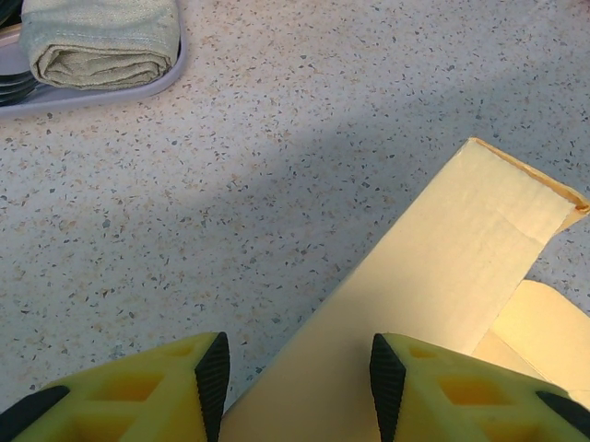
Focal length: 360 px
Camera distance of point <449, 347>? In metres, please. 0.10 m
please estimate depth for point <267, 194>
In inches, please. 9 in
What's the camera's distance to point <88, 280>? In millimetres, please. 191 mm
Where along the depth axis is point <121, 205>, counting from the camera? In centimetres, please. 21 cm
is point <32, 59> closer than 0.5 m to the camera Yes
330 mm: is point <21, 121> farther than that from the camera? No
